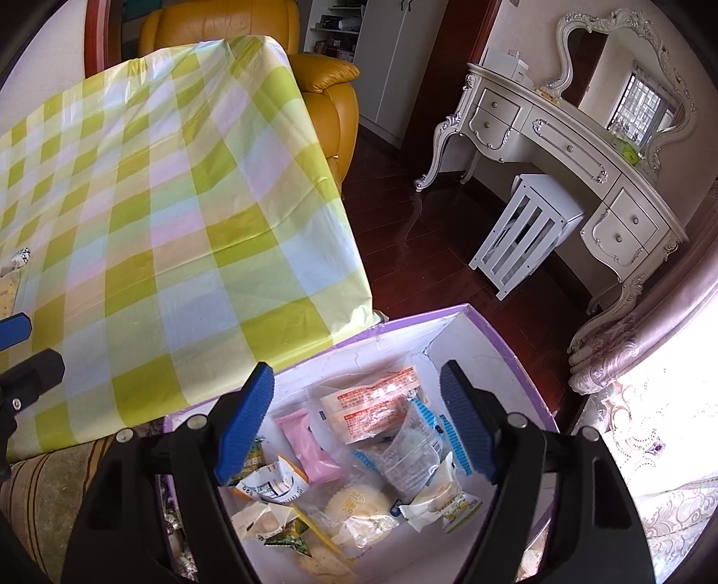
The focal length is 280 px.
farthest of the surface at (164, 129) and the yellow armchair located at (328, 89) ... The yellow armchair located at (328, 89)
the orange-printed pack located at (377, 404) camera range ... 10 in
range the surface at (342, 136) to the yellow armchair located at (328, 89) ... 8 in
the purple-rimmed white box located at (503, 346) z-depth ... 10 in
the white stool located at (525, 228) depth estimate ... 36 in
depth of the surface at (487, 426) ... 3 in
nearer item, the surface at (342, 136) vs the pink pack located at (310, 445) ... The pink pack located at (310, 445)
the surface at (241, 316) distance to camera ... 7 in
